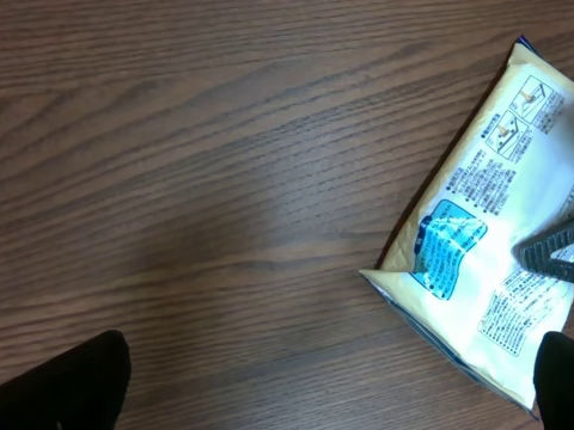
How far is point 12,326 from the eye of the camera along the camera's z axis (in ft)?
0.81

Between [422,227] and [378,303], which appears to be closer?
[422,227]

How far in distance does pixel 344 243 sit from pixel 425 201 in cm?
6.0

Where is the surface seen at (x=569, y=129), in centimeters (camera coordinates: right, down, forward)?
(19.1, -5.8, 24.3)

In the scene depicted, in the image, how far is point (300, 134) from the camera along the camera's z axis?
0.857 ft

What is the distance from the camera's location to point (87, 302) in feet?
0.82

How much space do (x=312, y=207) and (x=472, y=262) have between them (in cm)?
10.8

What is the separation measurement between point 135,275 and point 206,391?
0.286 ft

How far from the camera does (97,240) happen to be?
0.826 ft

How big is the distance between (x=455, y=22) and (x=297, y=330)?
24.6 centimetres

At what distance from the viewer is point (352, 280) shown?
263 mm

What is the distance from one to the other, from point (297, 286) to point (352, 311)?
0.138ft

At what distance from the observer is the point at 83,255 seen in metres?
0.25

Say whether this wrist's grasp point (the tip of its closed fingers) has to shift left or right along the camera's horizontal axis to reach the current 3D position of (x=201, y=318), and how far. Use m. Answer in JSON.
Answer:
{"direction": "left", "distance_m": 0.063}

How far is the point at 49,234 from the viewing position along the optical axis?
0.820 feet

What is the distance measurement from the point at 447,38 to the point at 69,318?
1.029ft

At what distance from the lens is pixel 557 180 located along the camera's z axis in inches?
9.34

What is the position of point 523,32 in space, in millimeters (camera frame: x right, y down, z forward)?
(177, -137, 274)

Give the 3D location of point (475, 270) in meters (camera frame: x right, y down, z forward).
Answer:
(0.117, 0.035, 0.231)

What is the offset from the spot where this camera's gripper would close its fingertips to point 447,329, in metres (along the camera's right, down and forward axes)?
(0.090, 0.036, 0.133)

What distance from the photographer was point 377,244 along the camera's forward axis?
0.27 metres

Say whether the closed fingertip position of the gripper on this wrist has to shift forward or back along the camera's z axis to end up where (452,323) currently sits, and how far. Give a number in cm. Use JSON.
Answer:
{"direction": "forward", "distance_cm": 13.3}

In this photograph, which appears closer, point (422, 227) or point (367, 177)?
point (422, 227)

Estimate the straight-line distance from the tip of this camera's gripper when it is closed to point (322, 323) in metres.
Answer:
0.17

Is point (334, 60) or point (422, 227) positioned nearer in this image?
point (422, 227)
